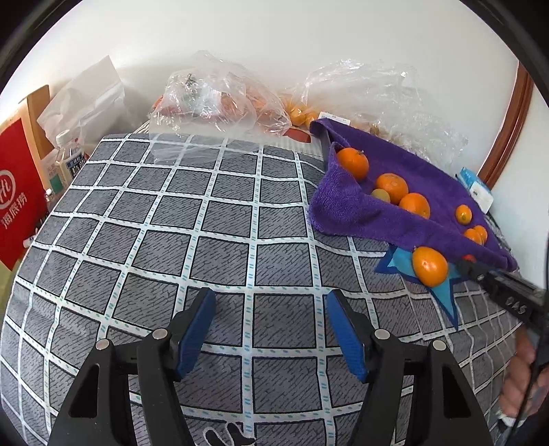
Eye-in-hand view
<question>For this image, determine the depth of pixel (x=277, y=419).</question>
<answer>3.0 inches</answer>
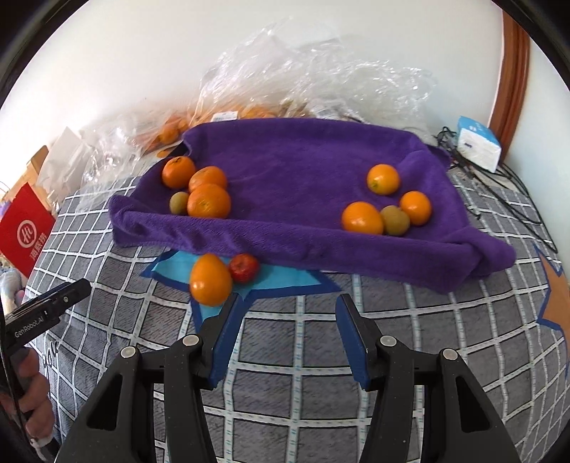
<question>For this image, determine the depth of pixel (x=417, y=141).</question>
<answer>9.2 inches</answer>
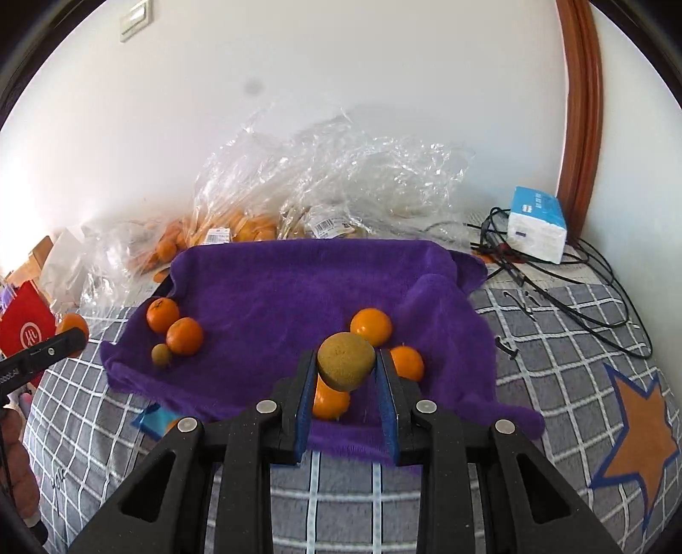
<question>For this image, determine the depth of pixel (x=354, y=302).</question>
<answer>10.3 inches</answer>
